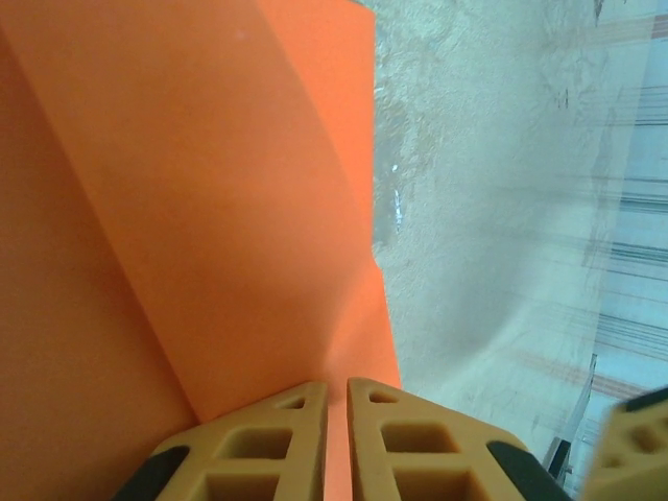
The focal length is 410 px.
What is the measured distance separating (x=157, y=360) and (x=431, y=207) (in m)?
0.094

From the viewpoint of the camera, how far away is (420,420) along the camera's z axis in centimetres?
7.1

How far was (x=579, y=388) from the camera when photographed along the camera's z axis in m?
0.551

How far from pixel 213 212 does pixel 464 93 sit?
0.103 m

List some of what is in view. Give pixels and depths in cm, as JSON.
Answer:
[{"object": "paper plane", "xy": [209, 209], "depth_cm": 6.5}]

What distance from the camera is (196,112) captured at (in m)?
0.061

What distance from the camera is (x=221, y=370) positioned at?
2.86 inches

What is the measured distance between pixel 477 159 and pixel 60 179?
5.34 inches

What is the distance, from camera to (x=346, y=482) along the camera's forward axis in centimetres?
10.7

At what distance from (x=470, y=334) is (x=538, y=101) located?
4.56 inches

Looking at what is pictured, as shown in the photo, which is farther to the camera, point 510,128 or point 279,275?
point 510,128

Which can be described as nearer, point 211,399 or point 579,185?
point 211,399

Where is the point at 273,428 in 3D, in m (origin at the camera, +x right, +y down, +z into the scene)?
(-0.010, 0.032, 0.071)

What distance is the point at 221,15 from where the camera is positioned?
0.061 metres

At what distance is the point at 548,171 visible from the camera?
230 millimetres

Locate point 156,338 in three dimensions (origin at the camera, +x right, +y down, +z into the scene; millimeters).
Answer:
(-27, 14, 63)

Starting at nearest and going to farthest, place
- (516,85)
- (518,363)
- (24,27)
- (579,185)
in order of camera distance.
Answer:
(24,27)
(516,85)
(518,363)
(579,185)

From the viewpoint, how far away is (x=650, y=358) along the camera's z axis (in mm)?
596
